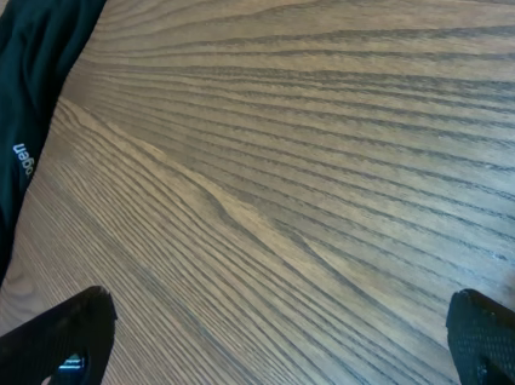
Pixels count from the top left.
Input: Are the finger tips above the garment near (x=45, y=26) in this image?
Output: no
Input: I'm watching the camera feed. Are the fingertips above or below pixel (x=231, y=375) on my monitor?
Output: above
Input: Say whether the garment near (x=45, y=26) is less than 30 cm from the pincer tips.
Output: no
